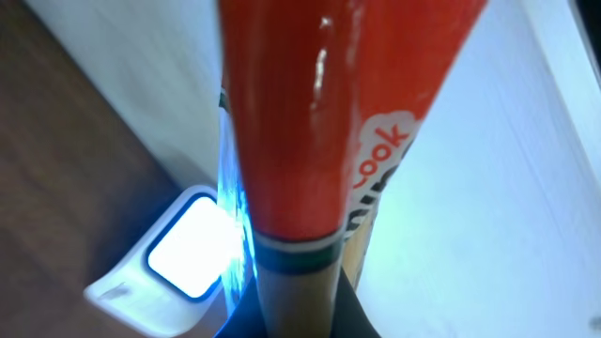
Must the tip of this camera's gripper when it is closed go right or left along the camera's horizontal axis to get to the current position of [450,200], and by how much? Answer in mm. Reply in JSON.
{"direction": "right", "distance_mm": 140}

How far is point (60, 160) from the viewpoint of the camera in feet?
0.939

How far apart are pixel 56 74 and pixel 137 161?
115 mm

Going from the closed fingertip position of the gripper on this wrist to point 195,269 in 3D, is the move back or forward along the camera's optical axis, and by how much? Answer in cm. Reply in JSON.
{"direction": "forward", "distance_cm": 17.9}

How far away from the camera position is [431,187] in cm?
27.7

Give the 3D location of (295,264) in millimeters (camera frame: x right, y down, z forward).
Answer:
(0, 18, 58)

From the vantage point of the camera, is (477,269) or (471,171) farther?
(477,269)

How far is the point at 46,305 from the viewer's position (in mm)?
243

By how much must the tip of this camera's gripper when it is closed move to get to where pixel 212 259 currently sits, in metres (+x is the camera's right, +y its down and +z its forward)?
(-0.080, 0.052, 0.192)

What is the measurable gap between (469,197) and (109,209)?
345 mm

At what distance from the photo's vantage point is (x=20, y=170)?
0.260 meters

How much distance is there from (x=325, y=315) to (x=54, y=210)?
30.3cm

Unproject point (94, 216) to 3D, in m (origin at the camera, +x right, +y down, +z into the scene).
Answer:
(-0.196, 0.047, 0.291)

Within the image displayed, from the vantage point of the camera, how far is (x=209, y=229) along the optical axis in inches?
11.42

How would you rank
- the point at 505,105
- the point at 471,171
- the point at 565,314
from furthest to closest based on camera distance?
the point at 565,314
the point at 471,171
the point at 505,105

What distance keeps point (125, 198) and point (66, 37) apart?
190 millimetres

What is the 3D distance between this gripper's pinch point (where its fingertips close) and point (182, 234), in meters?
0.205

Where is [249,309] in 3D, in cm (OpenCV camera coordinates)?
(-1.0, 2.8, 6.1)

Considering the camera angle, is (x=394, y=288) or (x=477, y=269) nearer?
(x=477, y=269)

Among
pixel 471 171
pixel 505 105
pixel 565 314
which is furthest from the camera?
pixel 565 314

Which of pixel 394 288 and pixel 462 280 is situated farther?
pixel 394 288

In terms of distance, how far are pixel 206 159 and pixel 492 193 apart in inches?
11.36

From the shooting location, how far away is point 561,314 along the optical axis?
297 mm

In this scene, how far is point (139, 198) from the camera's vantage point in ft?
1.090

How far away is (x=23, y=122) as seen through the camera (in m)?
0.274

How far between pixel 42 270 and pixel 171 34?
23.3 cm

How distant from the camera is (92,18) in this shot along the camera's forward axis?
0.308 meters
